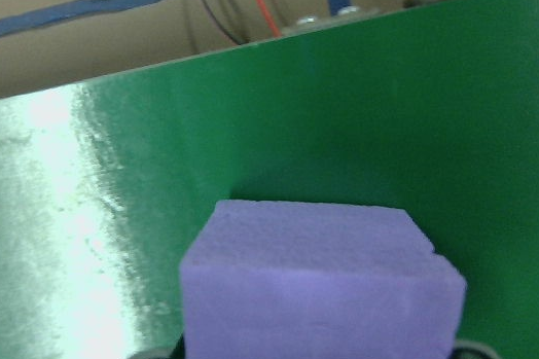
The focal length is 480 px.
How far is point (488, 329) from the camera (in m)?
0.163
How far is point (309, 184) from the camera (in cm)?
16.1
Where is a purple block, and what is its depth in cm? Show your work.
Pixel: (310, 296)
Edge pixels: (183, 295), (463, 295)
Size in pixels = 463 − 183 = 280 px
Physical size ≈ 6.7 cm
Distance = focal length × physical size / size in pixels = 480 × 6.7 / 280 = 11.5 cm
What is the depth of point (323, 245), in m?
0.131
